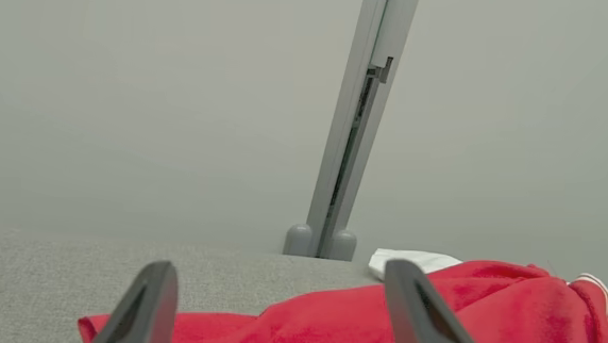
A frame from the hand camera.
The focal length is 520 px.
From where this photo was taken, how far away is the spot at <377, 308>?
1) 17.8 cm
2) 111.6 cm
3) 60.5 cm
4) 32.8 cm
4)
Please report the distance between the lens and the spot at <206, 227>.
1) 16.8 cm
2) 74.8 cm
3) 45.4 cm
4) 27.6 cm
2)
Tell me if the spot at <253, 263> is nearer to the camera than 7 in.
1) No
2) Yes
1)
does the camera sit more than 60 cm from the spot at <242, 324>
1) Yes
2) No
2)
